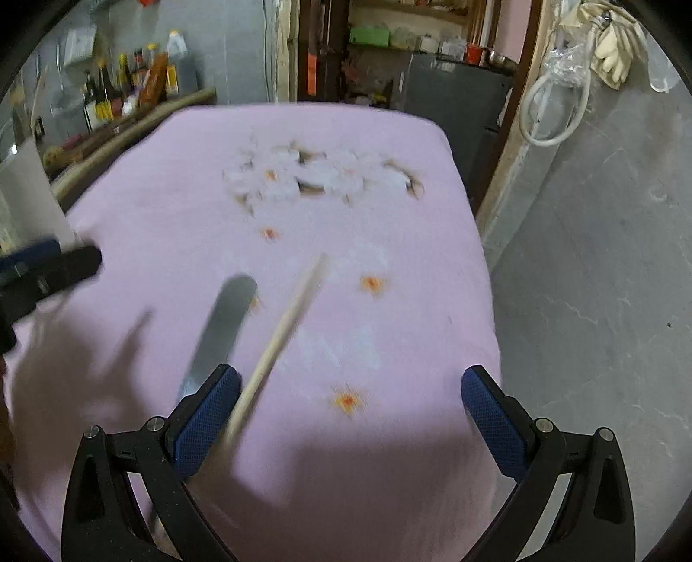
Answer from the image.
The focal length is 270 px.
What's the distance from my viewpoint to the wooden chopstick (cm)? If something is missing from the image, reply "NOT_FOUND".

12.5 cm.

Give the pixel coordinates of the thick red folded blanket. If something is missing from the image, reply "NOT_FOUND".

NOT_FOUND

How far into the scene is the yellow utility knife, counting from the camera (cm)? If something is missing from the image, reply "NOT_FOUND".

NOT_FOUND

